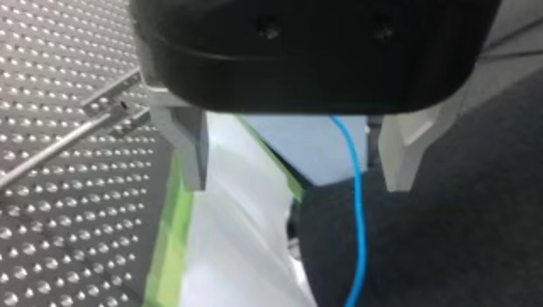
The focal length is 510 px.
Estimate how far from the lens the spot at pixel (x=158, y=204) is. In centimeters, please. 52 centimeters
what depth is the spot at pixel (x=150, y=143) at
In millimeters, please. 556 millimeters
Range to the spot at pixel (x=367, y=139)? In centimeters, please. 123 centimeters
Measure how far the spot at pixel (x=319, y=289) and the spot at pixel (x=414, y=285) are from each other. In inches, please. 6 inches
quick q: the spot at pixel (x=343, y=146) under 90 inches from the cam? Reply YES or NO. YES
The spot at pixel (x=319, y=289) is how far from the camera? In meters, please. 0.82 meters
